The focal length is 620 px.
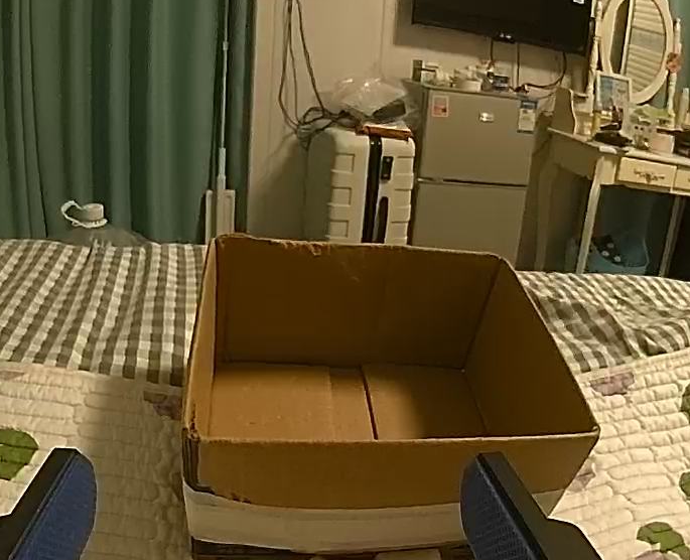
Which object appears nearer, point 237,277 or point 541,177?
point 237,277

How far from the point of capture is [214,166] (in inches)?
89.83

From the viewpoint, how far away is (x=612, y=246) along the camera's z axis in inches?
89.61

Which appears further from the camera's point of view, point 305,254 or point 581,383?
point 581,383

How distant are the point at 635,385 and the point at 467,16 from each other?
6.373ft

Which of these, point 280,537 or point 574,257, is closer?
point 280,537

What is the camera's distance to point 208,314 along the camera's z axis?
378mm

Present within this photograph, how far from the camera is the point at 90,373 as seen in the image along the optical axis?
0.42 meters

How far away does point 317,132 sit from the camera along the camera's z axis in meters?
2.04

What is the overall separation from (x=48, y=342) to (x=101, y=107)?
1.93 m

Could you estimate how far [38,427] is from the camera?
0.37 metres

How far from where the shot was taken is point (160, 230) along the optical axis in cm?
231.4

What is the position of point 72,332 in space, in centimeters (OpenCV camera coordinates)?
(-22.1, 4.3, 46.7)

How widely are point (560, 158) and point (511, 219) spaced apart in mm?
357

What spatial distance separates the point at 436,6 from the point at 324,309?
1.96 meters

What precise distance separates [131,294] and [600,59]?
222.9 cm

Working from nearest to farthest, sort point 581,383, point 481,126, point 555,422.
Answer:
point 555,422, point 581,383, point 481,126

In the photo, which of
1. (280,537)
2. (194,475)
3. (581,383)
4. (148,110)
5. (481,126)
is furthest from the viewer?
(148,110)

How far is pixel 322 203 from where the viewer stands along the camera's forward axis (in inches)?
78.41

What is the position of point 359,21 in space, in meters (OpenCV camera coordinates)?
(0.068, -0.940, 2.126)

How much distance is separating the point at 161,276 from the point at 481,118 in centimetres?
159.6

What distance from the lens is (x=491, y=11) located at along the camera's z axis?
6.959 ft

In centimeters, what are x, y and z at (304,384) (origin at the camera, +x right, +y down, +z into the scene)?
(-3.0, 7.9, 46.3)
